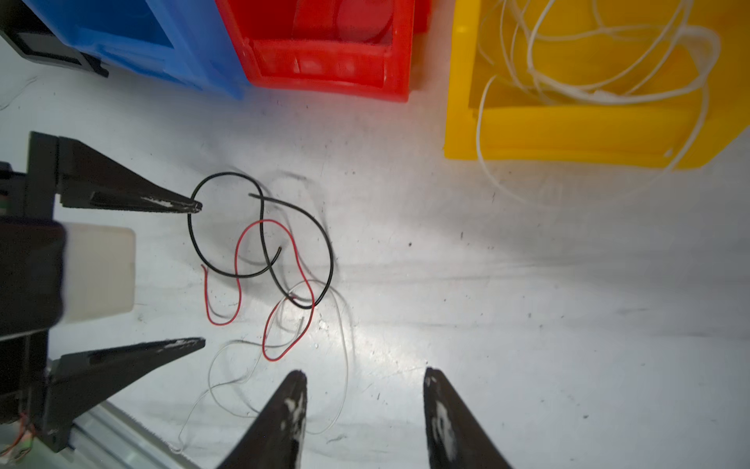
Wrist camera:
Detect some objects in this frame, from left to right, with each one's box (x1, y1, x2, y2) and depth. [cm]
blue plastic bin: [24, 0, 248, 98], 15.7 cm
red plastic bin: [216, 0, 431, 102], 15.5 cm
yellow plastic bin: [444, 0, 750, 169], 14.1 cm

